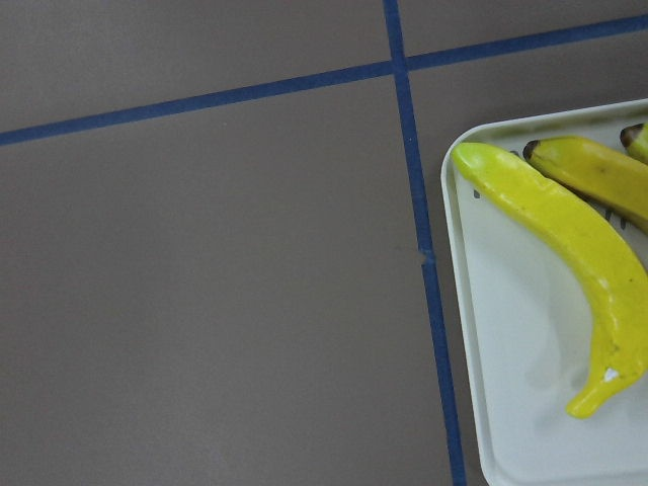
(1) camera to the point at (553, 186) longer than camera to the point at (260, 460)?
Solution: nope
(2) For the log: distance between the point at (553, 186) and the point at (264, 194)?
Solution: 19.2 centimeters
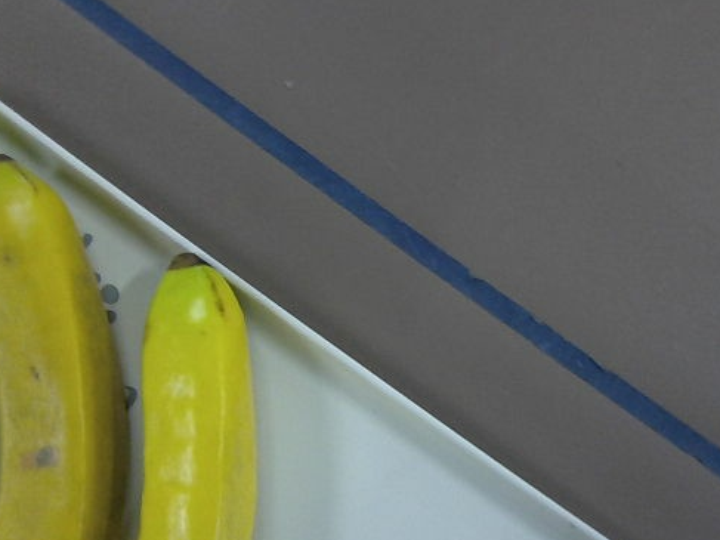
(3) camera to the point at (553, 6) longer than camera to the point at (240, 357)?
Solution: yep
(4) For the log: distance between the point at (422, 296) and the point at (15, 147)?
Solution: 16.1 centimeters
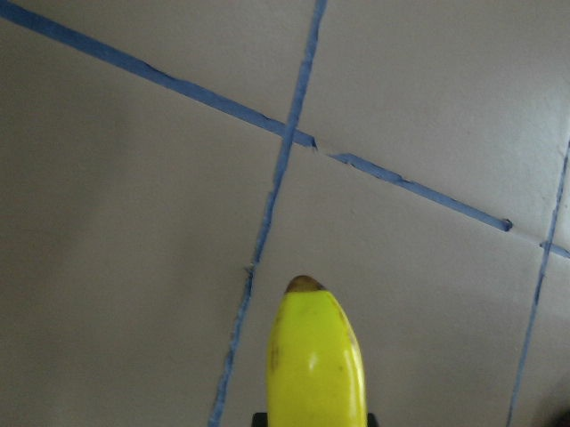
(5) camera to the point at (73, 338) longer than camera to the point at (476, 247)?
Solution: nope
(6) For the log: distance between the point at (476, 247) and the point at (73, 338)?
Solution: 39.2 centimeters
